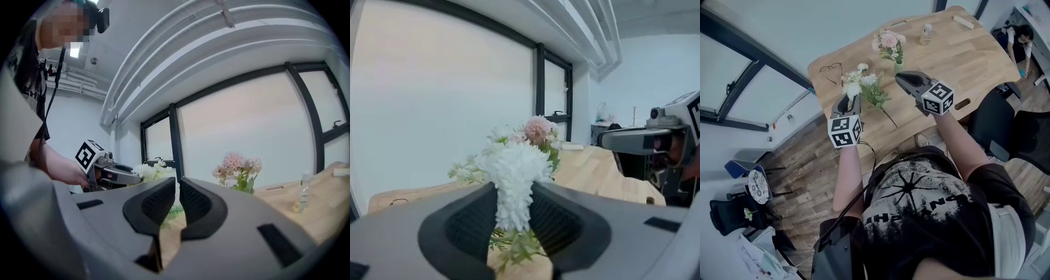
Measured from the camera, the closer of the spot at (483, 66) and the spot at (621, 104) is the spot at (483, 66).
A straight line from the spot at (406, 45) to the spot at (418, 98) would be 33 centimeters long.
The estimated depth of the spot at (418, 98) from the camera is 64 centimeters.
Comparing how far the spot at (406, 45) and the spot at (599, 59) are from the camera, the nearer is the spot at (406, 45).
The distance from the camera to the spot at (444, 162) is 85 centimeters.
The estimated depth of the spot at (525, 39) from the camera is 113 centimeters.
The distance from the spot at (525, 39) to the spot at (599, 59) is 176 centimeters.
